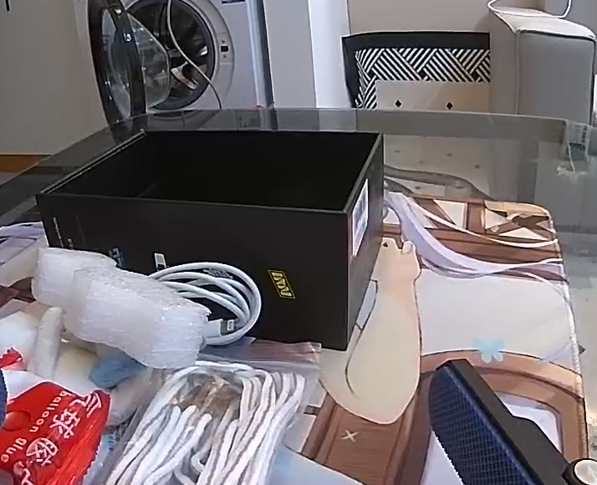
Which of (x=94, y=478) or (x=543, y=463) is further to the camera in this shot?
(x=94, y=478)

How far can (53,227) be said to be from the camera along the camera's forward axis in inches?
10.63

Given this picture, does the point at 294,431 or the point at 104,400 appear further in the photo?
the point at 294,431

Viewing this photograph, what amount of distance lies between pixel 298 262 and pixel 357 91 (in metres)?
1.713

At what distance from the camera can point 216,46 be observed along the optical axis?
53.19 inches

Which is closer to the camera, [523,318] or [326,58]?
[523,318]

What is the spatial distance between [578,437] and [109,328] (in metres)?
0.194

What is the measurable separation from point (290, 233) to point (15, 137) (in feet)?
6.745

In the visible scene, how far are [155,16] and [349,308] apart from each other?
136.2 cm

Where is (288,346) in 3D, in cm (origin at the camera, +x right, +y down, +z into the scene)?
(-0.4, 4.9, 23.9)

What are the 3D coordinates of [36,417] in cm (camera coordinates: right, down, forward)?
(-8.7, 6.1, 15.2)

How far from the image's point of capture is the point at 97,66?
1449mm

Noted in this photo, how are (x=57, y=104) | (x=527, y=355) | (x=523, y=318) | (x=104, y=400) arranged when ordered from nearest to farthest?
(x=104, y=400) < (x=527, y=355) < (x=523, y=318) < (x=57, y=104)

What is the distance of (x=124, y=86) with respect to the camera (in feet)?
4.714

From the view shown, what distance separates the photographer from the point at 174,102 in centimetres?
146.2

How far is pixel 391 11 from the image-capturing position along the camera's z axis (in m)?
1.687

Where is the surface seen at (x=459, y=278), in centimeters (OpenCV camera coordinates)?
(9.7, 2.2, 29.9)

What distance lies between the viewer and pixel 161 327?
16.3cm

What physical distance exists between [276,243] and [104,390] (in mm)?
98

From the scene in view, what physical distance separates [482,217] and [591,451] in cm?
21.6

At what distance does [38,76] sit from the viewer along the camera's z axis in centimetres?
168.9

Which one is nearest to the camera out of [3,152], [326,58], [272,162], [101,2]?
[272,162]

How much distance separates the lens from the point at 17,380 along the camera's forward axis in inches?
6.65
